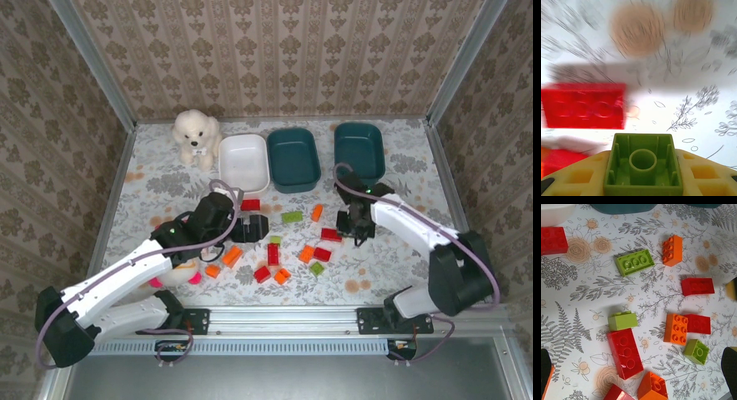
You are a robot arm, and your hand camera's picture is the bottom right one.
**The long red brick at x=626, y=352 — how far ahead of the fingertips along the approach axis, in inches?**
4.4 inches

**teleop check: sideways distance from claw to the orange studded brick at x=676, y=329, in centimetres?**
6.9 centimetres right

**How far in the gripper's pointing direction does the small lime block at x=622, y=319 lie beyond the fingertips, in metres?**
0.129 metres

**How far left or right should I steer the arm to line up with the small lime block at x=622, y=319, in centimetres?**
1.5 centimetres left

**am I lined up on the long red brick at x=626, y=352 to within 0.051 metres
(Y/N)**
N

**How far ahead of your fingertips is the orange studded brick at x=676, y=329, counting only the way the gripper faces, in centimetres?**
16.2 centimetres

